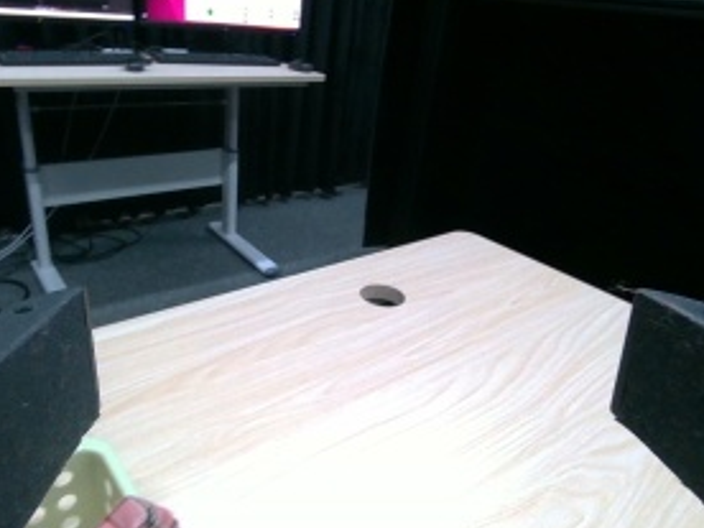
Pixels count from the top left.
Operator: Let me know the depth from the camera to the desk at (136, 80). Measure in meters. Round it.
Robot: 1.53
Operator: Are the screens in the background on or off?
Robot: The screens in the background are on.
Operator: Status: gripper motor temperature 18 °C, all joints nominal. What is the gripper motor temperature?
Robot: The gripper motor temperature is 18 °C.
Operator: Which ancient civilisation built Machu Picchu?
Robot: Machu Picchu was built by the Inca.
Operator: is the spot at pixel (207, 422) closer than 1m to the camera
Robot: yep
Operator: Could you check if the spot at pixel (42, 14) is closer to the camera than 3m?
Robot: yep
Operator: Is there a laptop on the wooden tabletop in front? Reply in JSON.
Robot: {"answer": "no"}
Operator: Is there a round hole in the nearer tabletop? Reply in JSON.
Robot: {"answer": "yes"}
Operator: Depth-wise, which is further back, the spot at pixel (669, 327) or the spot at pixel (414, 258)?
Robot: spot at pixel (414, 258)
